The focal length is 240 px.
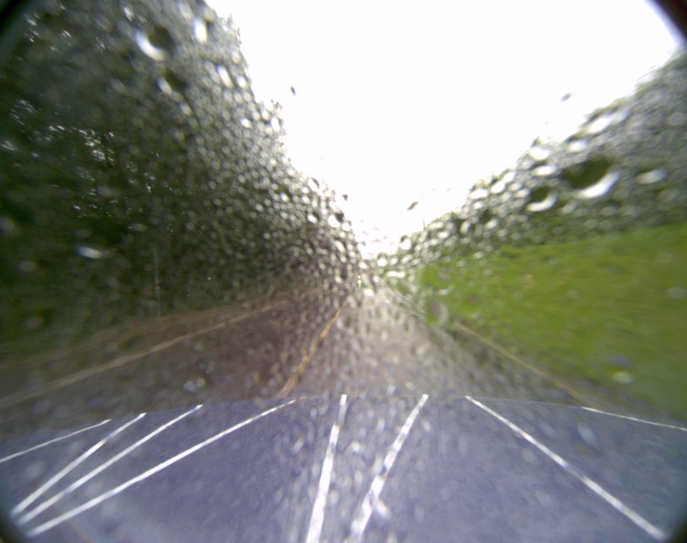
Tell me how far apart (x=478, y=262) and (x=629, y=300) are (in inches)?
282

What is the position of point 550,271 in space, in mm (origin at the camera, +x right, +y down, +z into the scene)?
(4799, -56, 5644)

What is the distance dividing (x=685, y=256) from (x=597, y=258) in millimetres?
1251

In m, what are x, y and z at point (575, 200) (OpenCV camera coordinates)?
(6.75, -2.16, 7.06)

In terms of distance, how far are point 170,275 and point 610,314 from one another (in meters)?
12.7

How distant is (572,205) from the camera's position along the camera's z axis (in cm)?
765

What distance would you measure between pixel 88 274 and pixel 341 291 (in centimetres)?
1555

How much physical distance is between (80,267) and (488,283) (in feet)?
39.2

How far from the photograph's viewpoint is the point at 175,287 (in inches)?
389

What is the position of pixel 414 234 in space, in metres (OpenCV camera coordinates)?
(8.39, -4.80, 29.02)

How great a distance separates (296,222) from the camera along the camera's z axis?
1408 centimetres

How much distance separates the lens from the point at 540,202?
902 centimetres

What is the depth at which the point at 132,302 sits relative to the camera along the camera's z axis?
27.9 ft

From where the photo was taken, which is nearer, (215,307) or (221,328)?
(221,328)

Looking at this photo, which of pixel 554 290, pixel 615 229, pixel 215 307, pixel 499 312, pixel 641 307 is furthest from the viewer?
pixel 215 307

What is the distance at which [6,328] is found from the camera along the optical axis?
4.95 metres

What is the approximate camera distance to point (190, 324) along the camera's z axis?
8.53 meters

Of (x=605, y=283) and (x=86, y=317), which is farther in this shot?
(x=86, y=317)

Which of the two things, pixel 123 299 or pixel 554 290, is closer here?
pixel 554 290

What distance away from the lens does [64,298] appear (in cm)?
622

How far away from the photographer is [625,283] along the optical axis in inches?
153

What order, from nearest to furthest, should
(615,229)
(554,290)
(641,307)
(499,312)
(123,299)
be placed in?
(641,307), (554,290), (499,312), (615,229), (123,299)

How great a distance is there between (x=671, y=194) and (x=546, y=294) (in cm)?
351
